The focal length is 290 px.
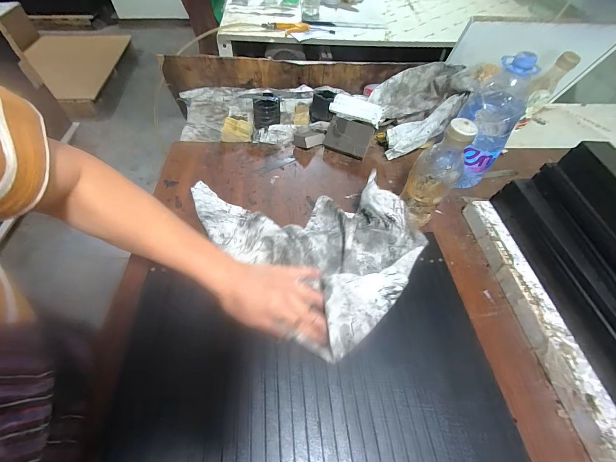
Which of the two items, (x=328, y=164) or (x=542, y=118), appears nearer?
(x=328, y=164)

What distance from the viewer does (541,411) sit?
1.272ft

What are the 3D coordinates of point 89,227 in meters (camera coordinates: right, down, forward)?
(-0.248, -0.004, 0.327)

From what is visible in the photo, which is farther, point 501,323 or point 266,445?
point 501,323

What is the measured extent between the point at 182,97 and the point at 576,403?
1010 millimetres

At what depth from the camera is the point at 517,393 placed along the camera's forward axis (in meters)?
0.402

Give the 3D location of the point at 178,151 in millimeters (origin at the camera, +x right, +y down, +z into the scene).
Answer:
(-291, -179, 650)

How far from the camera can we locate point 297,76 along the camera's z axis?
80.2 centimetres

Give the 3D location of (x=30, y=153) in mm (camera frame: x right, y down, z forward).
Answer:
(-229, -64, 238)

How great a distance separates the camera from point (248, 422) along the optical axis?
0.330 meters

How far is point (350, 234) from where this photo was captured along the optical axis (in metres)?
0.448

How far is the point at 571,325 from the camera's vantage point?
0.408 m

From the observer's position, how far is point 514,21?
62.0 cm

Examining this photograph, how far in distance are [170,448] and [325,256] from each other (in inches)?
11.73

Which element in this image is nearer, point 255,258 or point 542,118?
point 255,258

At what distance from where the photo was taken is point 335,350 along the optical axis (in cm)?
34.3

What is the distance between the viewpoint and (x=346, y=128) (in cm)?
65.3

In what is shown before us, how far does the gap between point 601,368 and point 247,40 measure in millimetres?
1286

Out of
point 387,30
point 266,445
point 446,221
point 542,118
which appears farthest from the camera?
point 387,30

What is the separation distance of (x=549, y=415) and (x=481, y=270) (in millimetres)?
217

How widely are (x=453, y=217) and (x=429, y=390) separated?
341mm

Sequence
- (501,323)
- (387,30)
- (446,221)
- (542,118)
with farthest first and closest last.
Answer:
(387,30), (542,118), (446,221), (501,323)

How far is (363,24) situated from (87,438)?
1.411 m
